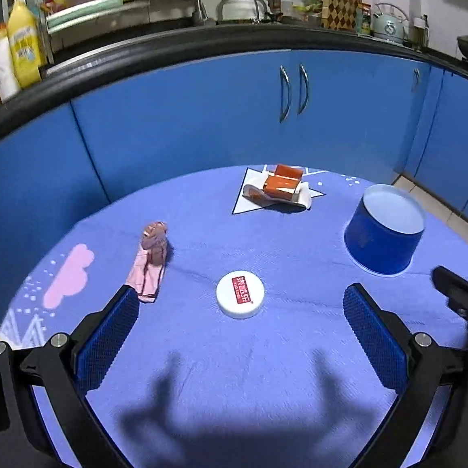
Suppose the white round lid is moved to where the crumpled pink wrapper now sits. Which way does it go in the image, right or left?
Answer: left
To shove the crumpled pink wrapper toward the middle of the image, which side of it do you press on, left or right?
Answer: left
